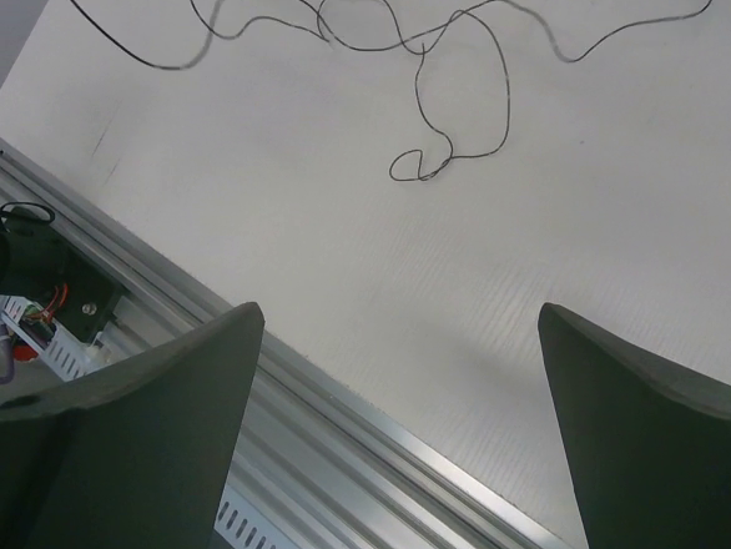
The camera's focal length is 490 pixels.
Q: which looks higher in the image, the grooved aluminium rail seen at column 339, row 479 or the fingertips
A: The fingertips.
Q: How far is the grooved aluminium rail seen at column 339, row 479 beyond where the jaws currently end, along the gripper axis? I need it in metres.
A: 0.030
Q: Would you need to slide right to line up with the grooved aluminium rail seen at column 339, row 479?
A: No.
